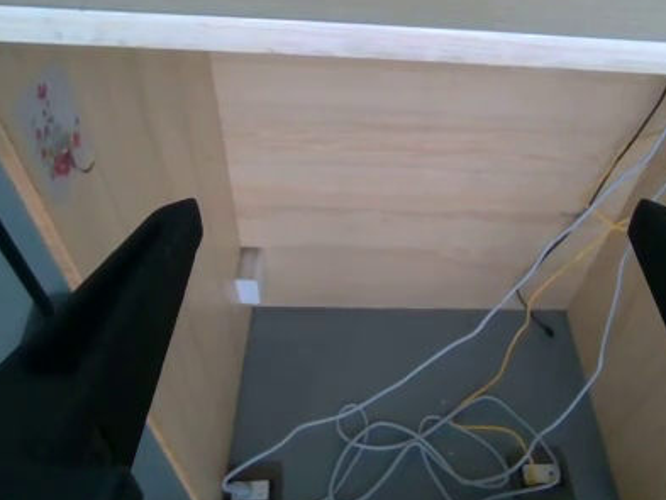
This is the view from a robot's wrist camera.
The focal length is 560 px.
**What distance is the surface at (336,24) from the camera at (centimeters)? No need to be exact.**
It's roughly 25 cm from the lens.

**Can you tell if the surface at (526,209) is more than 40 cm away from the camera?**
yes

**What's the distance to the surface at (105,134) from the camera position (centimeters)? No need to be exact.**
49 cm.

